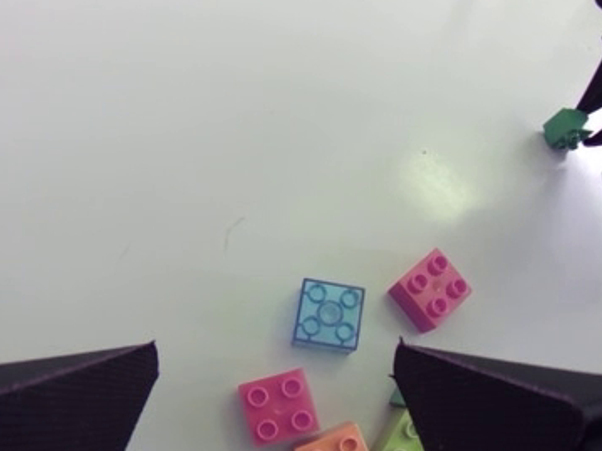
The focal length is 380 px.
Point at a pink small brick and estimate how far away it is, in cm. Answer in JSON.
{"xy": [277, 399], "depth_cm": 16.5}
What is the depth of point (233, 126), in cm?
24.0
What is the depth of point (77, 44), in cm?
28.3
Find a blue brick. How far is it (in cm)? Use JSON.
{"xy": [329, 300], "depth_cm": 18.0}
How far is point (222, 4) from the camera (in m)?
0.293
